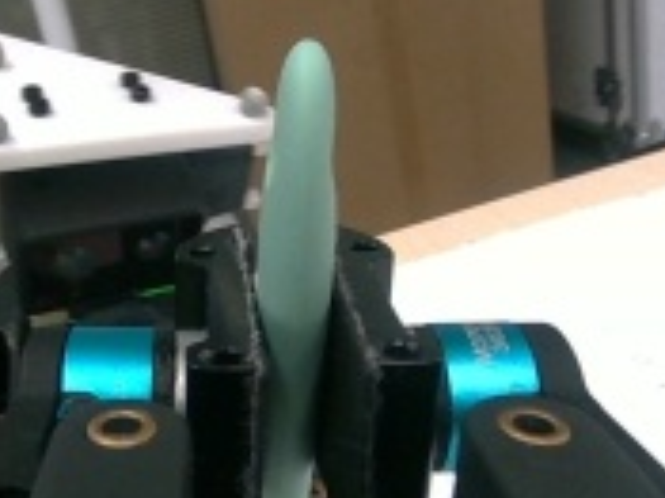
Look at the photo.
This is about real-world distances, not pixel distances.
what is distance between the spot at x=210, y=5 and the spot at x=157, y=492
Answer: approximately 191.9 cm
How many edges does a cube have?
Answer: Twelve edges.
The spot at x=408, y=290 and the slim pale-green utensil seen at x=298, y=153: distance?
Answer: approximately 46.8 cm
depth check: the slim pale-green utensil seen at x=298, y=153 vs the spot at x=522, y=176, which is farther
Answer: the spot at x=522, y=176
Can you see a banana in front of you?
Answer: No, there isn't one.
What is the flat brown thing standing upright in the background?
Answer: It looks like a piece of cardboard, perhaps the side of a box.
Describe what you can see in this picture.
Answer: A black gripper with shiny blue parts holds a slim, pale-green object upright, with a white surface, a brown panel and a white plate with dark screws behind it.
